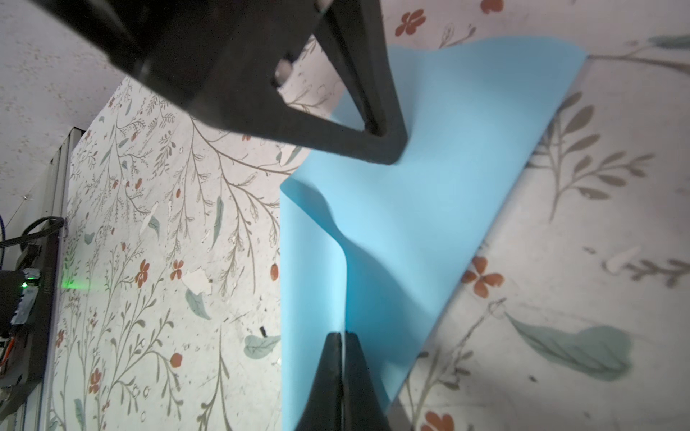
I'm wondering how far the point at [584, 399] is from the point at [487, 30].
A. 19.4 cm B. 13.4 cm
B
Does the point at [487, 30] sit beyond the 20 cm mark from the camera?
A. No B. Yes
A
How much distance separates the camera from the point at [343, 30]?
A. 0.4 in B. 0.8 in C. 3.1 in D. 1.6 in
C
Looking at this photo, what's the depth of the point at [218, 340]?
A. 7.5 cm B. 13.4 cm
B
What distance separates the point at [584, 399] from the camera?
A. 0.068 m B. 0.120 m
A
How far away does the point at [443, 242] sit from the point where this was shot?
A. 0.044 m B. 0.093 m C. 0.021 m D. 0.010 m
B
